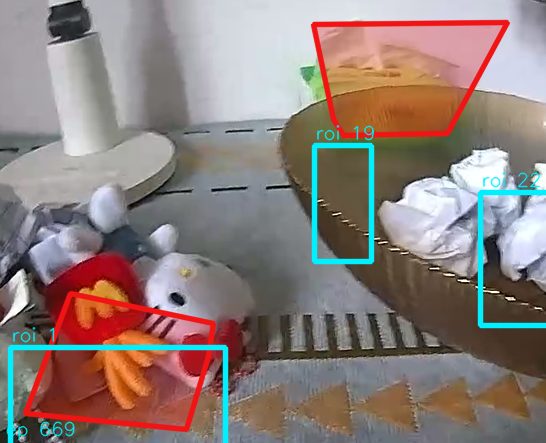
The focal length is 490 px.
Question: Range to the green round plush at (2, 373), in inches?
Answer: 5.7 in

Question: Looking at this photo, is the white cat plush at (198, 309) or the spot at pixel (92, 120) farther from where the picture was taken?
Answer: the spot at pixel (92, 120)

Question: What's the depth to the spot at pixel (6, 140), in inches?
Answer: 17.8 in

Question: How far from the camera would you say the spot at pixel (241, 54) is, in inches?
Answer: 17.3 in

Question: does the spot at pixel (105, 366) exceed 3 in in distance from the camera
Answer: yes

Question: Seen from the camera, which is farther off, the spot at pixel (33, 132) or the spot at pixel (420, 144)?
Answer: the spot at pixel (33, 132)

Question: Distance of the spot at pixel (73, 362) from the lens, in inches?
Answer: 7.2 in

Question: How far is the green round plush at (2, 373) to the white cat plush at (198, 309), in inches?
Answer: 3.1 in

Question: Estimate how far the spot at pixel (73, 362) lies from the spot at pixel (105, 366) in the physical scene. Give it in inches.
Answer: 0.9 in

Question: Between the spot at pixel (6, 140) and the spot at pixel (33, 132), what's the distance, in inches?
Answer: 1.2 in

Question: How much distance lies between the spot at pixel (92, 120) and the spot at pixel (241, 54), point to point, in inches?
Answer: 5.9 in

